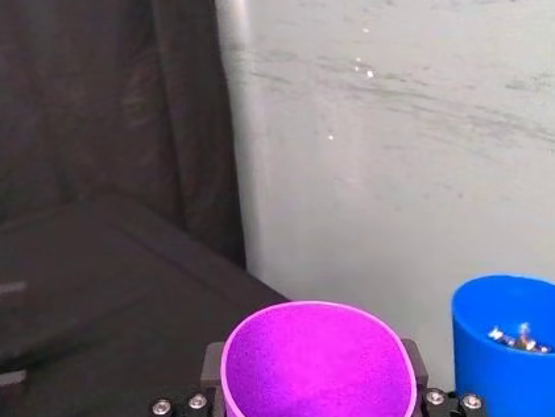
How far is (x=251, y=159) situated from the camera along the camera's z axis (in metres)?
1.046

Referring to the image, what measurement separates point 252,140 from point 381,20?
0.408 meters

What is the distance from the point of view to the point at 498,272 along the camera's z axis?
2.157ft

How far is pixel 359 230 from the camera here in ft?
2.798

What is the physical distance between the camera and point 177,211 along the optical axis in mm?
952

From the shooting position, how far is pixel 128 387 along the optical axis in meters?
0.457

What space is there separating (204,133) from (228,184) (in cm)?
11.6

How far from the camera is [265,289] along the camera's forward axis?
58.3 centimetres

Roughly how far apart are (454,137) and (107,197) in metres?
0.544

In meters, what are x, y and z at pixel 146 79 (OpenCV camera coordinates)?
(-0.212, -0.210, 0.837)

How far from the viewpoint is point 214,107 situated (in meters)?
0.924

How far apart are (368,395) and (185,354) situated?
0.359 m

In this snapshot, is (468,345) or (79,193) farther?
(79,193)

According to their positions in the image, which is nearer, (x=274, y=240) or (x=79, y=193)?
(x=79, y=193)

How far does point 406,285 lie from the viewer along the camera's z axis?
803 mm

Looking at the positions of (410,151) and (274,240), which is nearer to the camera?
(410,151)

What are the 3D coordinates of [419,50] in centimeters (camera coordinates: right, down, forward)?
(17.9, -19.8, 64.7)

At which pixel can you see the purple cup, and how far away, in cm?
(314, 385), 17.0 cm
